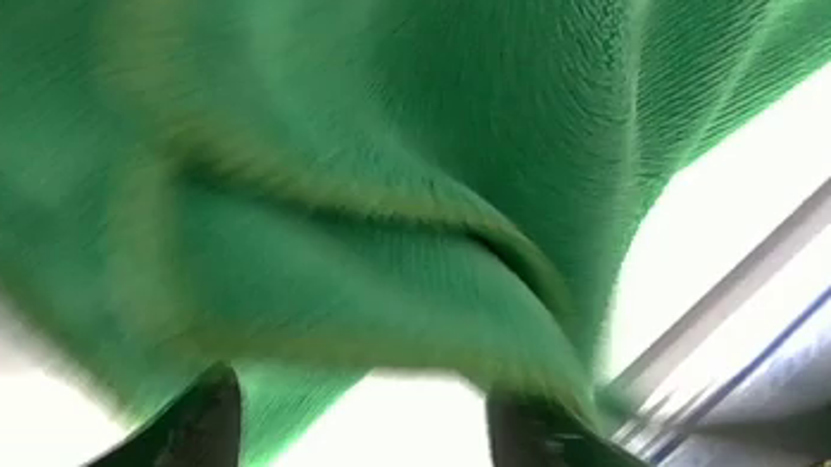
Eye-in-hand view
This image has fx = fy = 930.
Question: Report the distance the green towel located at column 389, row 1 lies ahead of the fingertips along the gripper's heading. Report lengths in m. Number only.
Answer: 0.034

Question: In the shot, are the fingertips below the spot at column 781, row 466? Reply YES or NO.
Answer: NO

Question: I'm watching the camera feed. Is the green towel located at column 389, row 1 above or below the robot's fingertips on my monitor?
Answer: above

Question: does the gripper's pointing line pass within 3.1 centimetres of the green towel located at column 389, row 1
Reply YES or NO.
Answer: NO

